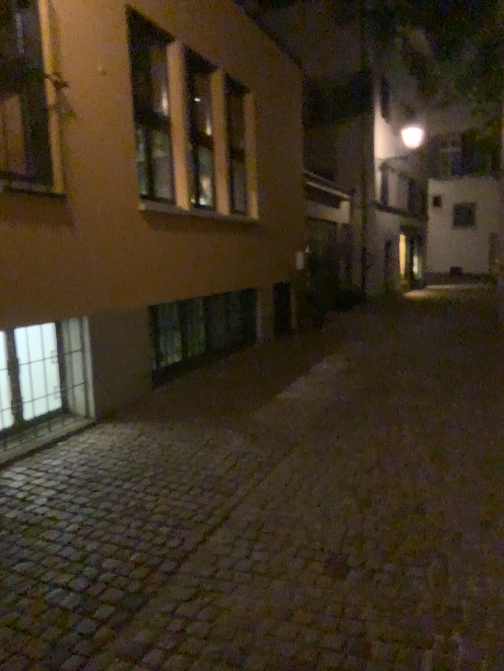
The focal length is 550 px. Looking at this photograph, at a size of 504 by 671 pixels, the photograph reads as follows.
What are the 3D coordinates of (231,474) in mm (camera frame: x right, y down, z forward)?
(-143, 1053, 3945)

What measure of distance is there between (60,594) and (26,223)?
286cm

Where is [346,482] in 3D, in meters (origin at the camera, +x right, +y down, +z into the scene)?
(0.65, 1.05, 3.73)

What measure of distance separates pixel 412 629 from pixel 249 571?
2.72 feet

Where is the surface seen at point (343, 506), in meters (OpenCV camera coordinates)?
(0.57, 1.10, 3.38)

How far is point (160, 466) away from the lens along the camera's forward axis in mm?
4094

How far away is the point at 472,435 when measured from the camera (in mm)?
4449

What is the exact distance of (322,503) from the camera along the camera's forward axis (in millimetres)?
3434

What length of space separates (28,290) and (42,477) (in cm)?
148

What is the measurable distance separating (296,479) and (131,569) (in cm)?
138

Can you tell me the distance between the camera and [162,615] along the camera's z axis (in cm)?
245

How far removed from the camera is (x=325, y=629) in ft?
7.48

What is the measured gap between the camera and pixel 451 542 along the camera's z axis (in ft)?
9.46

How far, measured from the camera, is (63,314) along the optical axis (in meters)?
4.80

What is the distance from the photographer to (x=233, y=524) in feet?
10.6

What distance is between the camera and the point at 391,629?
225cm
